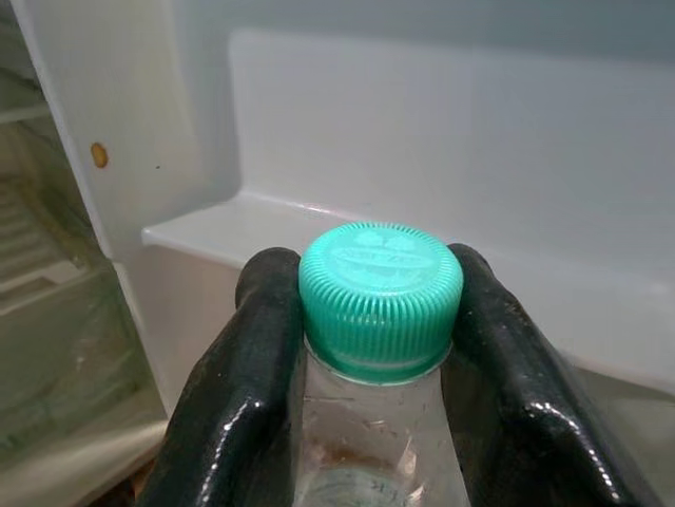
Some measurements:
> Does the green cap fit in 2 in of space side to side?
yes
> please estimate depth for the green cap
roughly 2.8 in
